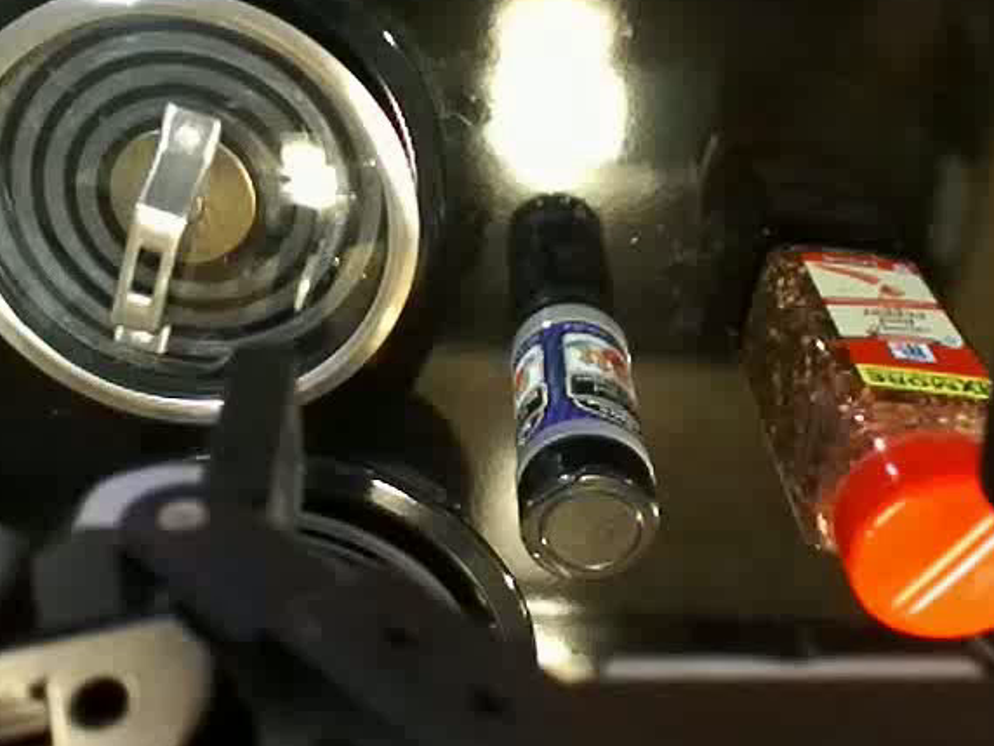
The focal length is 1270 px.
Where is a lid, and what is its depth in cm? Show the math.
Position in the image: (940, 567)
Opposite edges: (880, 446), (976, 633)
Span in pixels = sqrt((976 - 880)^2 + (633 - 446)^2) = 210 px
Real span: about 6.0 cm
Distance from the camera = focal length * real span / span in pixels = 1270 * 6.0 / 210 = 36.3 cm
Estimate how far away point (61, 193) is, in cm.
45.0
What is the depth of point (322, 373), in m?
0.474
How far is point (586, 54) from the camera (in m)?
0.442
